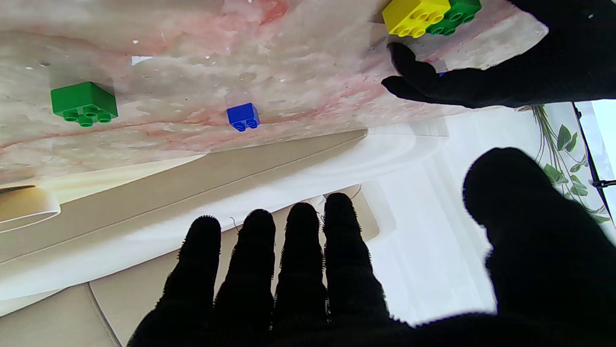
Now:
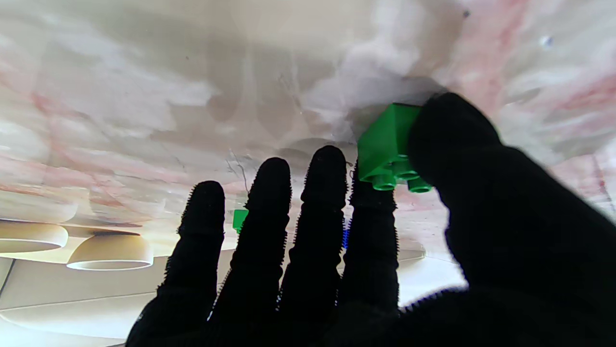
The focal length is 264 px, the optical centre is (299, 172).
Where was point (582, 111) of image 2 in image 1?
out of view
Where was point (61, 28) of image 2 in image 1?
out of view
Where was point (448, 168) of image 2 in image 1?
on the gripper
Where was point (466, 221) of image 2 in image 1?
on the gripper
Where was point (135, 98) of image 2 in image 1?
out of view
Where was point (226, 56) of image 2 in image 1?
out of view
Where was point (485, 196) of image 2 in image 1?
on the gripper
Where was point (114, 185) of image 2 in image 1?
out of view
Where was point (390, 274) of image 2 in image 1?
on the gripper
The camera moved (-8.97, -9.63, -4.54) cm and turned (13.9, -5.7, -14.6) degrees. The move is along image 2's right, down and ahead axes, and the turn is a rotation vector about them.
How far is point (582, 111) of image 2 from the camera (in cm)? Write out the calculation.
Match in image 1: out of view, so can't triangulate
Depth ≈ 9.4 cm
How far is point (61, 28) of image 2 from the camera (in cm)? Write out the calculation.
Match in image 1: out of view, so can't triangulate
Depth ≈ 7.0 cm
